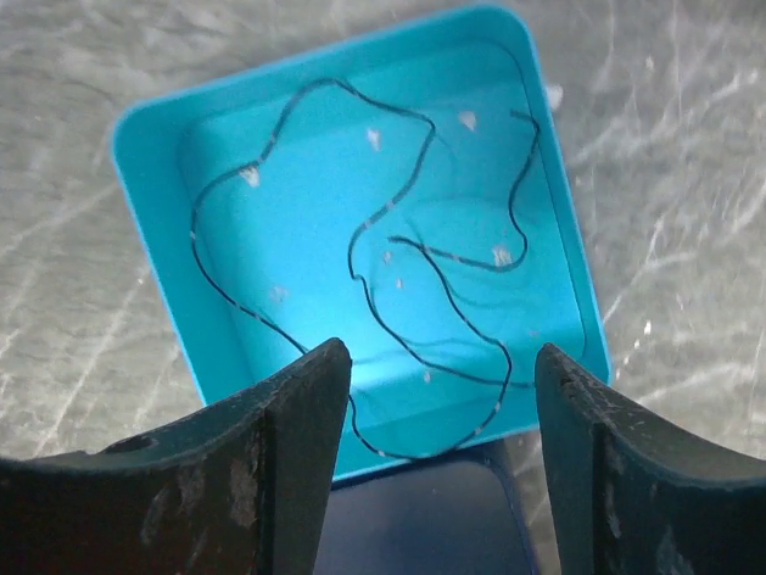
Straight-line range from the fingertips to the teal tray at 143,130: 18 cm.
